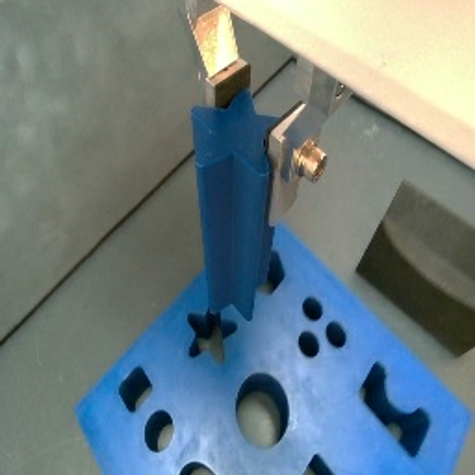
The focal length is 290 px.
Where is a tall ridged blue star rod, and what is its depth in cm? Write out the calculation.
Position in the image: (232, 169)
Edges: (201, 208), (266, 202)
Size in pixels = √((266 - 201)² + (208 - 202)²) = 65 px
Physical size ≈ 2.8 cm
Distance from the camera = focal length × physical size / size in pixels = 290 × 2.8 / 65 = 12.5 cm
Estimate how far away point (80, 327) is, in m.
0.314
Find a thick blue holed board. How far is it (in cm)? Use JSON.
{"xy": [344, 381], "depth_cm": 24.2}
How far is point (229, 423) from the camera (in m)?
0.228
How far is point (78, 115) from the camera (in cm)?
33.4
